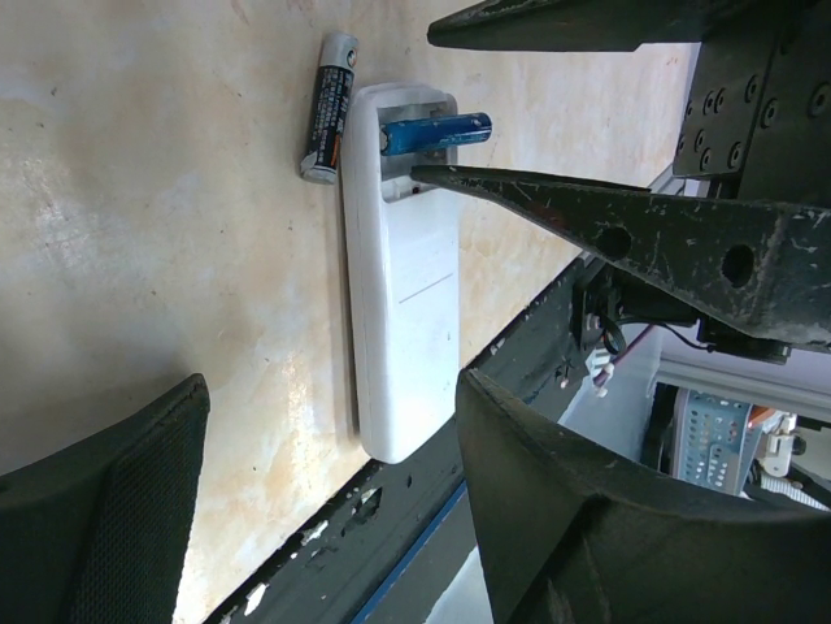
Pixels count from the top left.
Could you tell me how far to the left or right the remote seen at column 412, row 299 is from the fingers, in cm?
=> right: 2.7 centimetres
